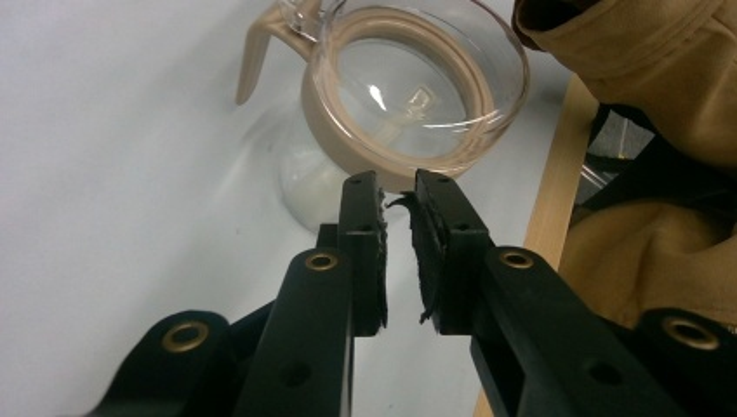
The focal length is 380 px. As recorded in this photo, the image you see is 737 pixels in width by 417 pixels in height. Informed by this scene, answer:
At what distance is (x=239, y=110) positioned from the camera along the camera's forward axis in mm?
223

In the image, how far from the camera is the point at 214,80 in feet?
0.734

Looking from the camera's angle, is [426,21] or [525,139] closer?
[426,21]

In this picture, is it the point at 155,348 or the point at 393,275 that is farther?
the point at 393,275

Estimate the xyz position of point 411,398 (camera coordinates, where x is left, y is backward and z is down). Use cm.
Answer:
(-2.2, -20.0, 10.1)

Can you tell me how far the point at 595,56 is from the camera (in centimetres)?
23.8

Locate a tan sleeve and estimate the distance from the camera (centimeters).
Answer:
[642,79], 24.7 centimeters

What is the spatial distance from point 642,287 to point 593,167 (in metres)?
1.206

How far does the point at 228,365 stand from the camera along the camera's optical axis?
0.200 feet

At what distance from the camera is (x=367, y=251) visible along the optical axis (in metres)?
0.081

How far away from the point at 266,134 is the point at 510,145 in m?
0.185

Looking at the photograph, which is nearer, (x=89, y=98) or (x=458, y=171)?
(x=458, y=171)

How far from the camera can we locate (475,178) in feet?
0.883

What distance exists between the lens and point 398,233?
0.232 metres

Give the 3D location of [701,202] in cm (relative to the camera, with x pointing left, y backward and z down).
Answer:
(-28.3, -31.9, -0.5)

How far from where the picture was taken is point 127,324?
16.8cm

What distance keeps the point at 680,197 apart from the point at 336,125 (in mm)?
351

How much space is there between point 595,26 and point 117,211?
10.99 inches
